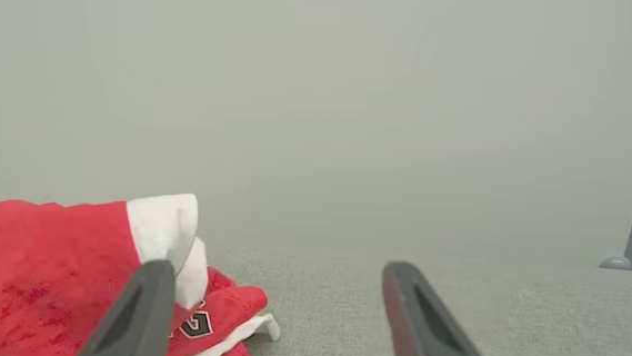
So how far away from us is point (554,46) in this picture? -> Roughly 65.8 cm.
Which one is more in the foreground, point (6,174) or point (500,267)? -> Point (500,267).
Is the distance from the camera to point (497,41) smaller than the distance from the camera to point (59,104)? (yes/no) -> Yes.
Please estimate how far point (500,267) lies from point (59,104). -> Roughly 67.0 cm.
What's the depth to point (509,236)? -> Roughly 74.0 cm.
